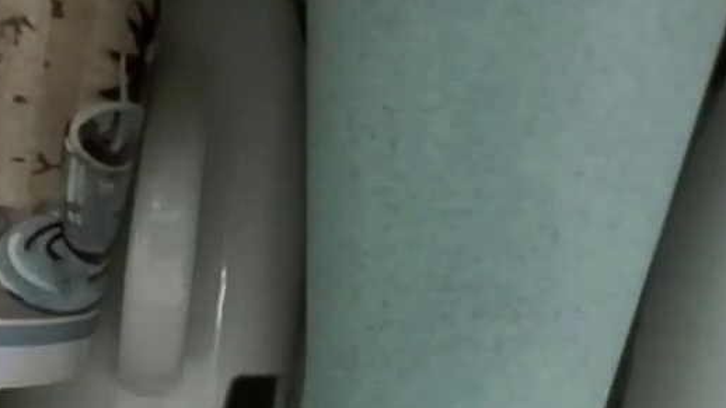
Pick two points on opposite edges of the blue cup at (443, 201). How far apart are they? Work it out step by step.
Physical size ≈ 7.1 cm
Opposite edges: (308, 159), (647, 265)
Size in the image = sqrt((647 - 308)^2 + (265 - 159)^2) = 355 px
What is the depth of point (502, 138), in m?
0.183
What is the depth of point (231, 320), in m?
0.305
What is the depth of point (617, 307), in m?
0.202
